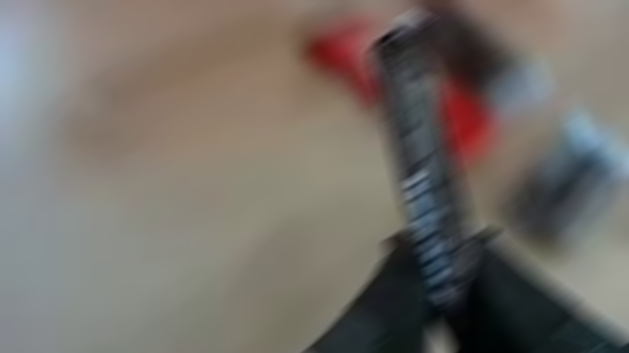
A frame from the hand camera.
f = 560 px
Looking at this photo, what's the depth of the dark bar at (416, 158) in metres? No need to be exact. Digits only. 0.10
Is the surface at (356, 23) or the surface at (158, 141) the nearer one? surface at (158, 141)
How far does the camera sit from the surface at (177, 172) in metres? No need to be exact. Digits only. 0.20
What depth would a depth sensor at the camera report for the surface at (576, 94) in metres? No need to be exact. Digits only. 0.25
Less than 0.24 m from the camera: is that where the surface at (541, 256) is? Yep.
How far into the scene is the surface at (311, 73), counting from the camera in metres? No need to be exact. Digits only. 0.24
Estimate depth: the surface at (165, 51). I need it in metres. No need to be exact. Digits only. 0.23
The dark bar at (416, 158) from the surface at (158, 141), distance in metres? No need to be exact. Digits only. 0.13
